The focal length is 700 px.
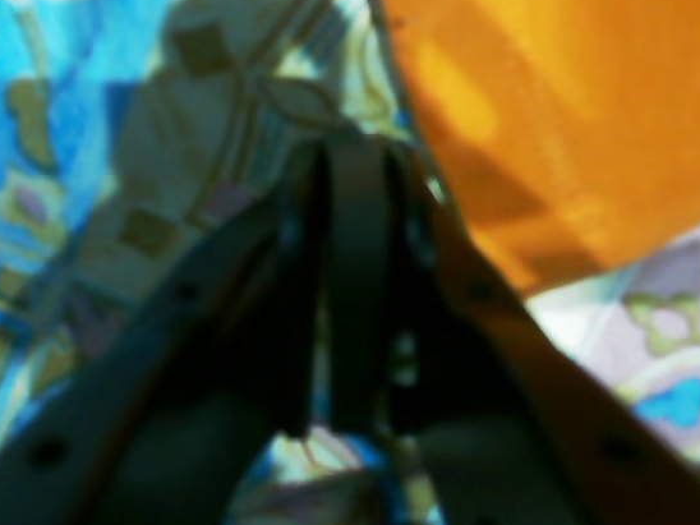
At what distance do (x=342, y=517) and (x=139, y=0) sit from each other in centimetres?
11.1

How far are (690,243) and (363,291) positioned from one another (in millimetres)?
66

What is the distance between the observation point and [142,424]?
0.221 feet

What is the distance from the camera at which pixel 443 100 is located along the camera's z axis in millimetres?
110

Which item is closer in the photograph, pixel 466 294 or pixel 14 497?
pixel 14 497

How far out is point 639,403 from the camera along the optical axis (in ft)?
0.45

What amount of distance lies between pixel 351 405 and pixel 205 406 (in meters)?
0.03

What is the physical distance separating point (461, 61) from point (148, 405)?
0.07 m

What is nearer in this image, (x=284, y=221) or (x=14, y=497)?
(x=14, y=497)

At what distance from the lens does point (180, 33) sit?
4.16 inches

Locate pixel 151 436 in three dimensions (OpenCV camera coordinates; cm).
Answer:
(-1.9, 1.7, 6.8)

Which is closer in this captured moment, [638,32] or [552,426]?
[552,426]

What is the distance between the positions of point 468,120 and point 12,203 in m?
0.08

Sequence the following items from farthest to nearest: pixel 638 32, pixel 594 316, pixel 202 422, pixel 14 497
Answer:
pixel 594 316 → pixel 638 32 → pixel 202 422 → pixel 14 497

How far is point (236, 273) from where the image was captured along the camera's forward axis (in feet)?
0.29

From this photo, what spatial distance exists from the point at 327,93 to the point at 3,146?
5.4 cm

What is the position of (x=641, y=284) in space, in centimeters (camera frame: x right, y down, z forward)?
(5.3, 0.4, 12.6)

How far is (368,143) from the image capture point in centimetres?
10.8

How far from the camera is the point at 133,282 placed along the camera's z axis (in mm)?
125

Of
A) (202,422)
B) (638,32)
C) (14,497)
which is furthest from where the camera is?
(638,32)

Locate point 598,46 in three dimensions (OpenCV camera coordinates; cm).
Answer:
(3.8, -3.3, 10.6)

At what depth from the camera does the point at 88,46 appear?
10.6 cm

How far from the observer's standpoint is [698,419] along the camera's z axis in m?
0.14
